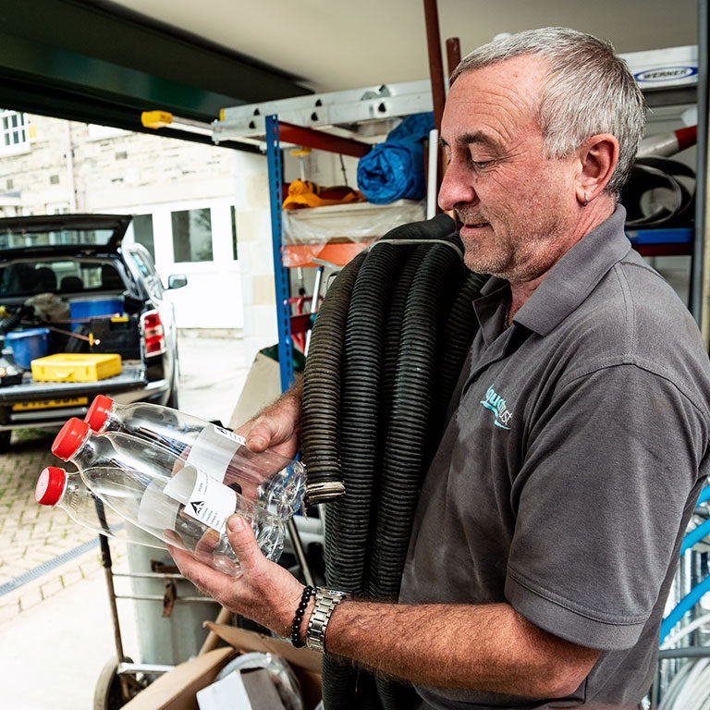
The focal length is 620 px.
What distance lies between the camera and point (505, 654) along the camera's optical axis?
2.90 feet

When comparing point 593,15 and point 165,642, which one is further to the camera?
point 593,15

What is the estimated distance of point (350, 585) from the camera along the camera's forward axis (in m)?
1.47

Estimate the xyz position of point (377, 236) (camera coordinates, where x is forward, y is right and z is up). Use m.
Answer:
(3.03, 0.11, 0.58)

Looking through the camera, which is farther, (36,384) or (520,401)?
(36,384)

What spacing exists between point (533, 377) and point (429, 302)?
0.51 m

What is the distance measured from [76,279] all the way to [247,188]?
7.25ft

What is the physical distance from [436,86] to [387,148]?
34 cm

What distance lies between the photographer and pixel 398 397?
4.52ft

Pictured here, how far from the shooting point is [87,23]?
11.6 feet

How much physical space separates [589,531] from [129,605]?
3325mm

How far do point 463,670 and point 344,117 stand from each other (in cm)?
261

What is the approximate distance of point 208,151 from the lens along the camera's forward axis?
1243 centimetres

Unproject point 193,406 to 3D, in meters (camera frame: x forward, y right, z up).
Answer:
(7.35, -1.90, -0.60)

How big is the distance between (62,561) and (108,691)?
184cm

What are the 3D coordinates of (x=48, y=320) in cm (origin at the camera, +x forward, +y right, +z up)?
(594, -292, 33)

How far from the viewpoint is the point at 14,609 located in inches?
134

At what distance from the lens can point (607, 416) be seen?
0.81m

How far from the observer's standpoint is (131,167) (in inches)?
523

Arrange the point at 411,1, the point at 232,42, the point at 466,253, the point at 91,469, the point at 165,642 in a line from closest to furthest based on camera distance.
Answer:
the point at 466,253, the point at 91,469, the point at 165,642, the point at 411,1, the point at 232,42

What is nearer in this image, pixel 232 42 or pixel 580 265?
pixel 580 265

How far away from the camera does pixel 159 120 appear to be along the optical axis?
3717mm

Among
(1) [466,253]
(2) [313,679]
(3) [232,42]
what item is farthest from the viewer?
(3) [232,42]
